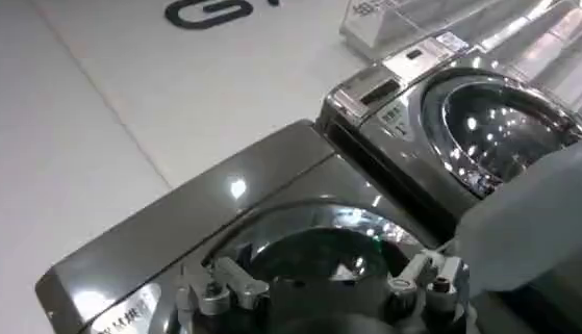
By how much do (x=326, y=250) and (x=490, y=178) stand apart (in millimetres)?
462

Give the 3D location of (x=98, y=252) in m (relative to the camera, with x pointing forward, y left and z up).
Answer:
(0.626, 0.346, -0.154)

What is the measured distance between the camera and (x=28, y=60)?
1.977 metres

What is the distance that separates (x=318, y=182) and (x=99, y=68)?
181.4cm

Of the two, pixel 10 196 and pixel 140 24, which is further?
pixel 140 24

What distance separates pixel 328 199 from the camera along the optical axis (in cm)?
74.4

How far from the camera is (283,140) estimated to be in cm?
82.1

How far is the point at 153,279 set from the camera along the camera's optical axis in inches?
24.10

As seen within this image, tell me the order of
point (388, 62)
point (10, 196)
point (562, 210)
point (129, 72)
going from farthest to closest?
1. point (129, 72)
2. point (10, 196)
3. point (388, 62)
4. point (562, 210)

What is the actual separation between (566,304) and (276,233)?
0.620m

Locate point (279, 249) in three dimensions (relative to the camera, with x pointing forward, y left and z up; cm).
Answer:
(66.3, 2.1, -15.9)

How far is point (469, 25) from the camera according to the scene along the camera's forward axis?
8.679 ft

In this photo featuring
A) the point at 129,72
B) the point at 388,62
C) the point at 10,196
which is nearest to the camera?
the point at 388,62

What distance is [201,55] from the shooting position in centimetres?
221.1

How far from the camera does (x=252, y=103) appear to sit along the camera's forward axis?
2.063m

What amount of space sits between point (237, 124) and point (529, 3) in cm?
362.2

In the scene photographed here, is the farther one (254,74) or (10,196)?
(254,74)

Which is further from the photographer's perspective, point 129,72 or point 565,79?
point 565,79

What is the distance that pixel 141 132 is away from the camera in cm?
182.0

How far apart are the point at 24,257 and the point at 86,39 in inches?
53.97

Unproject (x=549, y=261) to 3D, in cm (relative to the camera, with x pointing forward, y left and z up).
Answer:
(35.3, -27.6, -10.1)

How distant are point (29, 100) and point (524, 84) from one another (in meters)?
2.256

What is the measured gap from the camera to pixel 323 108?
3.132 feet
